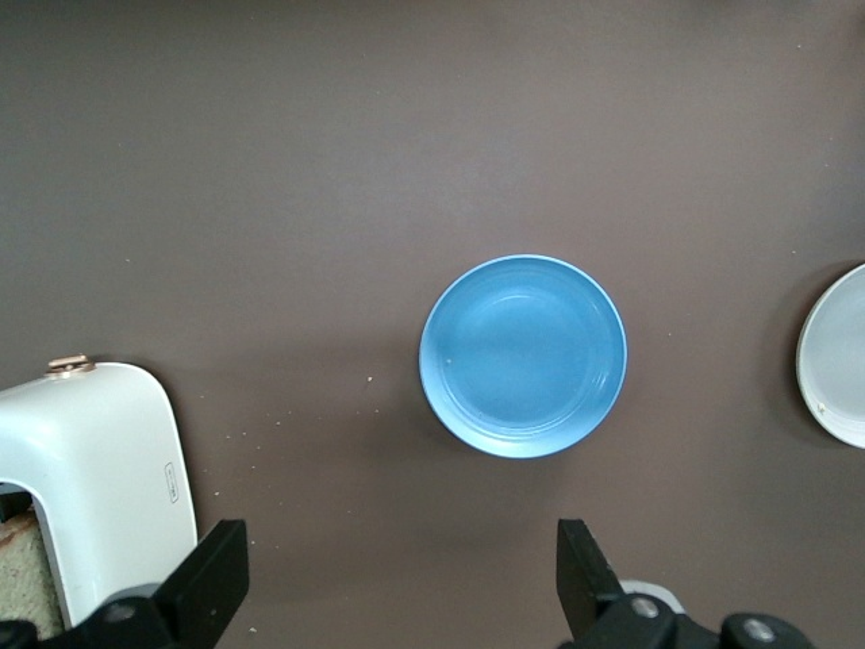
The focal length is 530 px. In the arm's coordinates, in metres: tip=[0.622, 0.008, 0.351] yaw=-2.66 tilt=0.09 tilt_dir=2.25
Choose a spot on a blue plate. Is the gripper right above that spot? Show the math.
Blue plate: pixel (523, 350)
Spot straight below the gripper: (420, 335)
Error right in the image ≈ 0.102 m
Error up in the image ≈ -0.021 m
Image right, in the arm's axes = (cos(yaw), sin(yaw)) = (cos(-2.66), sin(-2.66)) = (-0.886, -0.463)
Image up, in the arm's axes = (-sin(yaw), cos(yaw)) = (0.463, -0.886)
Move = error right × image right + error up × image up = 0.102 × (-0.886, -0.463) + (-0.021) × (0.463, -0.886) = (-0.100, -0.029) m
New position = tip + move = (0.622, 0.008) + (-0.100, -0.029) = (0.522, -0.021) m
Length of the move = √((-0.100)² + (-0.029)²) = 0.104 m
Lined up (within 0.02 m)? 0.104 ≥ 0.02, so no
